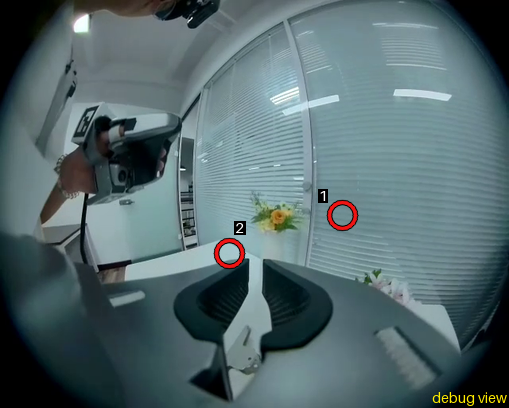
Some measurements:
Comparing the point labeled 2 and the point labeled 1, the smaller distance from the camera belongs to the point labeled 1.
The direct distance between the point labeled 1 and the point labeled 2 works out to 590 mm.
